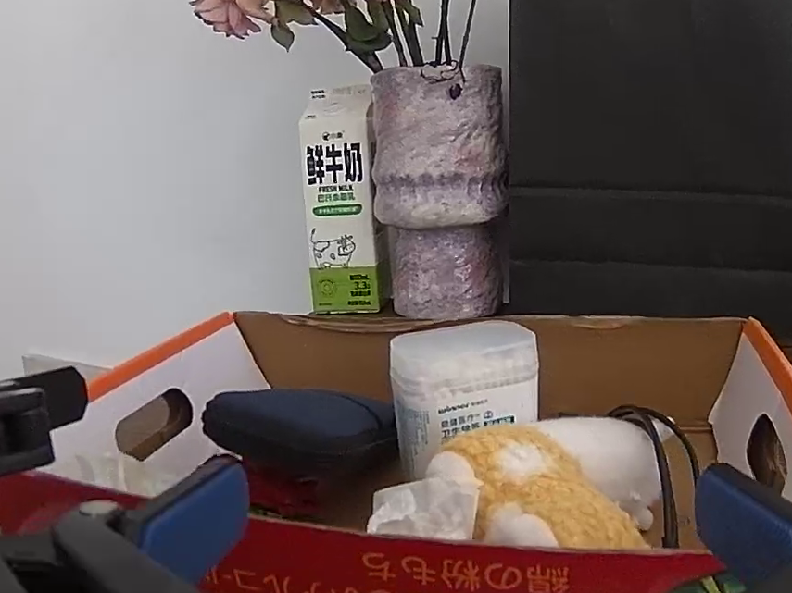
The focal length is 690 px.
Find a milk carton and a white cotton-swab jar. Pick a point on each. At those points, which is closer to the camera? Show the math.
Milk carton: pixel (339, 201), depth ≈ 68.8 cm
White cotton-swab jar: pixel (462, 393), depth ≈ 30.8 cm
Depths: 30.8 < 68.8
Answer: white cotton-swab jar
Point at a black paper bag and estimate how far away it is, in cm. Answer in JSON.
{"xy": [651, 135], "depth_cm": 55.6}
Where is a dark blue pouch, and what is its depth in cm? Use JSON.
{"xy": [296, 425], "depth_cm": 27.8}
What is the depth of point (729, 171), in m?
0.534
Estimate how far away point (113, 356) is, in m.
1.021
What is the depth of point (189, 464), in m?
0.351
